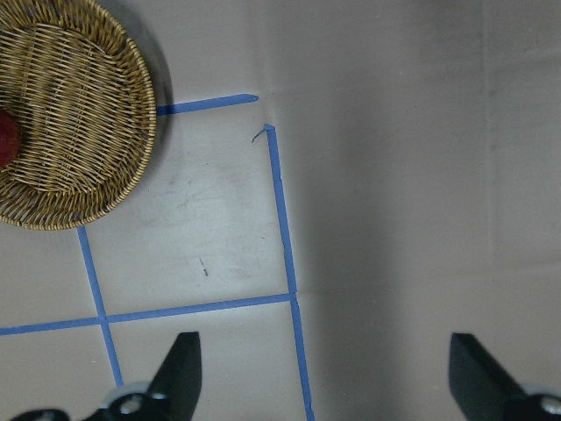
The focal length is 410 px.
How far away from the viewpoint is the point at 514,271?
49.3cm

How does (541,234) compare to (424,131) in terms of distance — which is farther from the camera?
(541,234)

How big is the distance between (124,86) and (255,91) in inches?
5.48

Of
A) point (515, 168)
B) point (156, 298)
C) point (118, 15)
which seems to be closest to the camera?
point (118, 15)

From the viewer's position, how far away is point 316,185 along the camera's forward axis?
1.526 ft

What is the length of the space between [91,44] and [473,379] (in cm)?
45.5

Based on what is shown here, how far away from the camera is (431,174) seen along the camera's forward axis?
462 millimetres

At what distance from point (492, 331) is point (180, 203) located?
414 millimetres

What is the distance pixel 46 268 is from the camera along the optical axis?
0.489 m

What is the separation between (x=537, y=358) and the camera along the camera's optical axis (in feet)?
1.709

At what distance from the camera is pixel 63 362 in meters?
0.521

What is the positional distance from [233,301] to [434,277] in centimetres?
24.5

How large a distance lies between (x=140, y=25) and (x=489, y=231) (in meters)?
0.449

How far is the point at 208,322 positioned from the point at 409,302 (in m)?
0.249

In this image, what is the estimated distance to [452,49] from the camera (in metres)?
0.428

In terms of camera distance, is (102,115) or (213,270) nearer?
(102,115)

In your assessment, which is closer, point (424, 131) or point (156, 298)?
point (424, 131)

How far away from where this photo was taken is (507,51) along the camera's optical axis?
42.8cm

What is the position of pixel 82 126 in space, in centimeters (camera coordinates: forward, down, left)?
(44.4, -9.1, 22.3)

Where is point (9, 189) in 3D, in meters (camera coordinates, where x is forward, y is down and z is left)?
(0.453, -0.023, 0.311)

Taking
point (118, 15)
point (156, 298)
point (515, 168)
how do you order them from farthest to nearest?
1. point (156, 298)
2. point (515, 168)
3. point (118, 15)

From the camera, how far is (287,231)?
0.478 metres

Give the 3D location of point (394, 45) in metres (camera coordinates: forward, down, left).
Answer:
(0.427, -0.173, -0.111)
